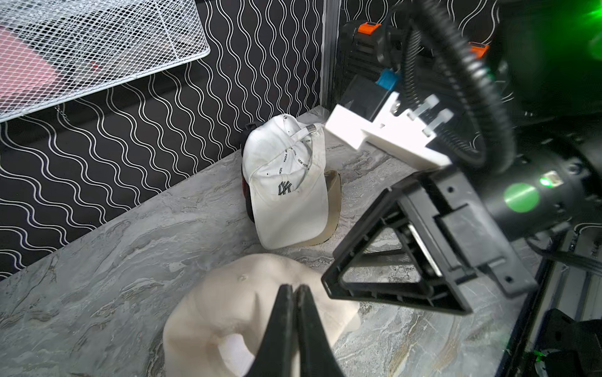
Input: Tell me how far into the scene the white NY cap at 287,182 sits, measured from the camera. In centimetres, please. Number only.
Output: 41.9
Input: What's the range from the camera to the point at 154,254, in centimetres? Number only.
Output: 46.0
Input: Which is nearer to us in this shot, the point at 51,318 or the point at 493,200?
Output: point at 493,200
Input: Distance from the point at 51,318 to the point at 130,185, in centimetres? Number only.
Output: 27.1
Input: Can you see whether the point at 152,130 or the point at 444,351 is farther from the camera?
Output: point at 152,130
Input: Looking at this photo, is the point at 130,185 or the point at 479,366 farther from where the picture was taken?
Output: point at 130,185
